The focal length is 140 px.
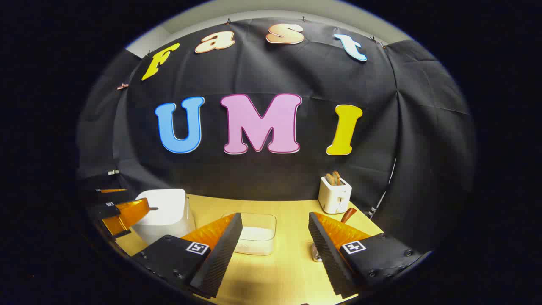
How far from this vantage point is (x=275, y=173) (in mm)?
689

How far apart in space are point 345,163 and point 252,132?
1.748ft

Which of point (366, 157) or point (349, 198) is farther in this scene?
point (366, 157)

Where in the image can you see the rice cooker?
(163,214)

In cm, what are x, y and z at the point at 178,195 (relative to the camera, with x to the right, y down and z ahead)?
(-36.6, 17.1, 41.7)

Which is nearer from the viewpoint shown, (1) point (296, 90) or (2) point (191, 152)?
(1) point (296, 90)

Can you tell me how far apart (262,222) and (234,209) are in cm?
24.5

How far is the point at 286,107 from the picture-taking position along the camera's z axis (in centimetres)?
56.0

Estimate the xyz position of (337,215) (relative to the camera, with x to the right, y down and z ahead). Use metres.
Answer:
(0.323, 0.333, 0.562)

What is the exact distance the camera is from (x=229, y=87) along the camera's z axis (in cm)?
51.3

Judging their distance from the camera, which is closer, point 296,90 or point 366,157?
point 296,90

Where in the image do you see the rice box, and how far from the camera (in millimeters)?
(256, 237), 424 millimeters

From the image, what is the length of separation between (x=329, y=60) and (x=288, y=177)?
2.376 feet

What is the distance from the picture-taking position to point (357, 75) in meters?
0.476

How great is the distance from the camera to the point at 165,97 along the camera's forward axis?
0.481 m

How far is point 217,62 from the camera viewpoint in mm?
454

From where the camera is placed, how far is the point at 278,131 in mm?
603

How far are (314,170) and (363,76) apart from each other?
0.658m

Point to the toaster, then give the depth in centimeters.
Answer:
(334, 194), 56.1 centimeters

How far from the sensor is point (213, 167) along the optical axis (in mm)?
663

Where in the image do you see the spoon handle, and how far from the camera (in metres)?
(348,214), 0.327 metres
